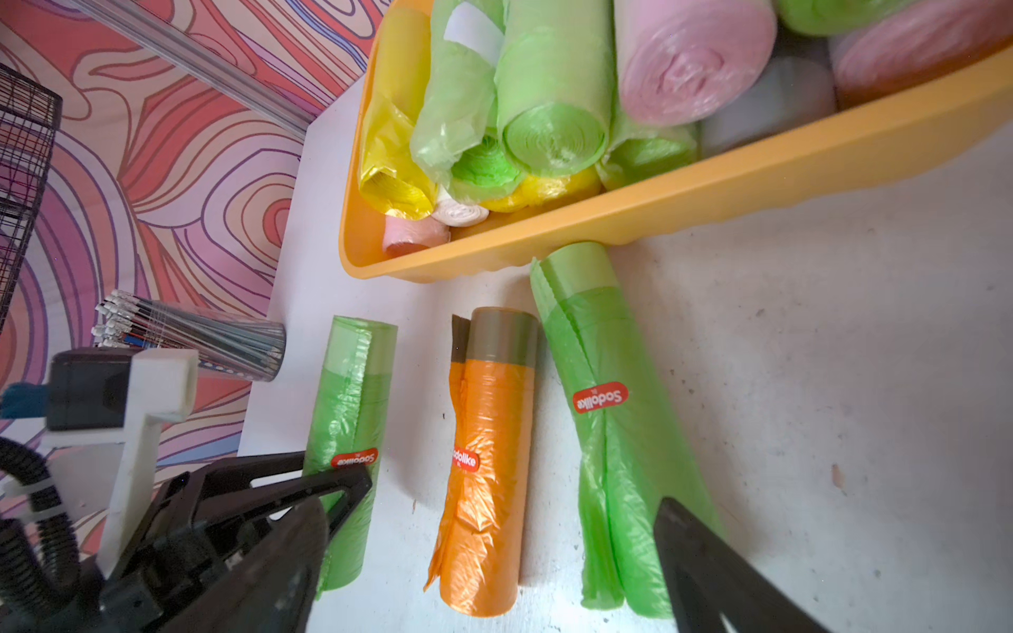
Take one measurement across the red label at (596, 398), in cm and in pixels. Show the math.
Real span ≈ 2.4 cm
Edges: (573, 404), (628, 390)
Apparent span = √((628 − 573)² + (404 − 390)²) = 57 px
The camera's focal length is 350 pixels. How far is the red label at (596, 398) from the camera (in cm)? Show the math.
Depth = focal length × real span ÷ apparent span = 350 × 2.4 ÷ 57 = 14.7 cm
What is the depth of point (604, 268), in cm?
17.8
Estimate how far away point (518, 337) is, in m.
0.20
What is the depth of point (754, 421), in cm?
15.0
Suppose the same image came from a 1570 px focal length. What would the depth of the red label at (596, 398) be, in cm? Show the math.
Depth = focal length × real span ÷ apparent span = 1570 × 2.4 ÷ 57 = 66.1 cm
